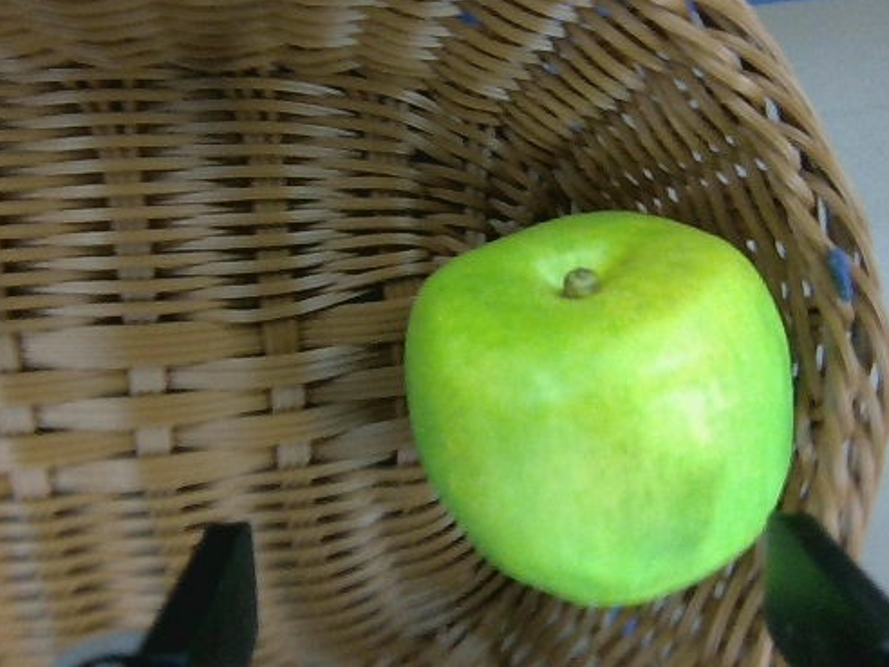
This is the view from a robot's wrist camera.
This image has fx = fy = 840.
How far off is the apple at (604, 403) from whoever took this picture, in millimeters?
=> The apple at (604, 403) sits about 151 millimeters away.
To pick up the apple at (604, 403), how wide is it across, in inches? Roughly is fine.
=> Looks like 3 inches.
